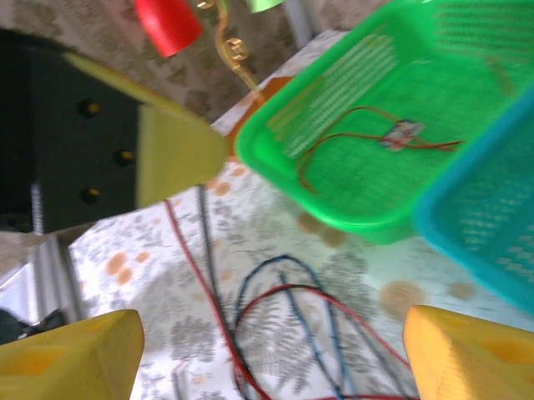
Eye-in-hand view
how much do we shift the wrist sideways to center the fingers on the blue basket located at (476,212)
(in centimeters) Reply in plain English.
Roughly 17.9 cm to the right for the blue basket.

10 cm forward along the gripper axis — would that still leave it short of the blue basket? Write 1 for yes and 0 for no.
1

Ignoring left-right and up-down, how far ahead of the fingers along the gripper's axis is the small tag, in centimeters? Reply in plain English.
Around 36.7 cm forward.

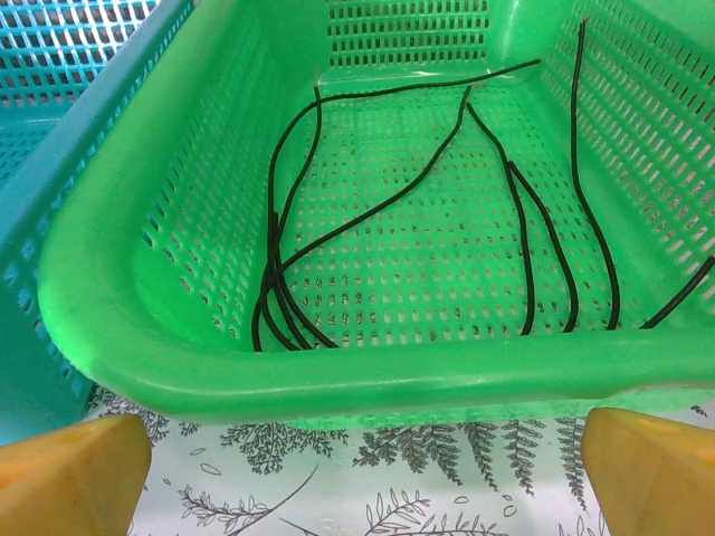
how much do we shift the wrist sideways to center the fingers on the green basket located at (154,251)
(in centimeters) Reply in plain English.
Roughly 6.9 cm to the left for the green basket located at (154,251).

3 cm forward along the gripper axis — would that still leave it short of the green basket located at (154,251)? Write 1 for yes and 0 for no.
1

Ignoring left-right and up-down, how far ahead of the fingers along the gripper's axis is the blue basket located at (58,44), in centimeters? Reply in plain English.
Around 30.6 cm forward.

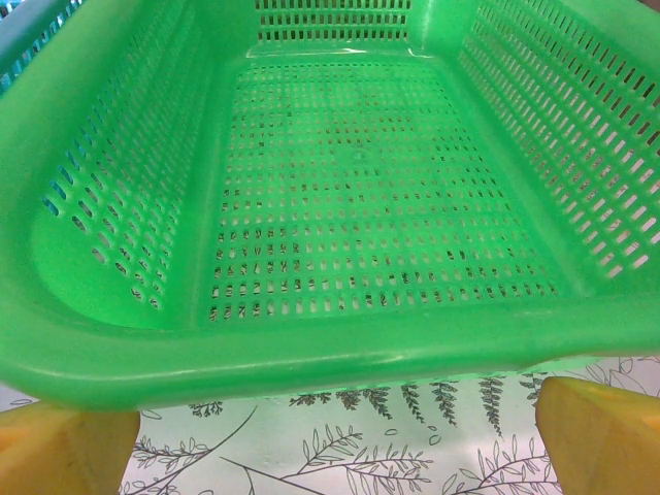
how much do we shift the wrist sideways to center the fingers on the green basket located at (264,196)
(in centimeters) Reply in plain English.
Roughly 4.1 cm to the left for the green basket.

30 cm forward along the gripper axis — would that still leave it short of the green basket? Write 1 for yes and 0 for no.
0

